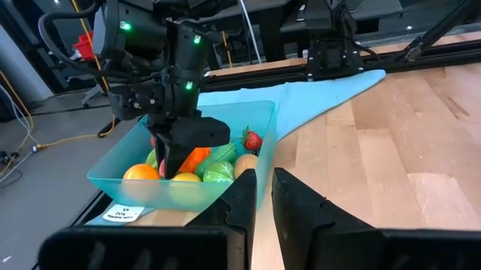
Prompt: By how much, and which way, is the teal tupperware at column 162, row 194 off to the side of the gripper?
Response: 11.6 cm to the left.

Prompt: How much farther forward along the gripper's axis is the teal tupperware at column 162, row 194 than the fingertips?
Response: 17.7 cm.

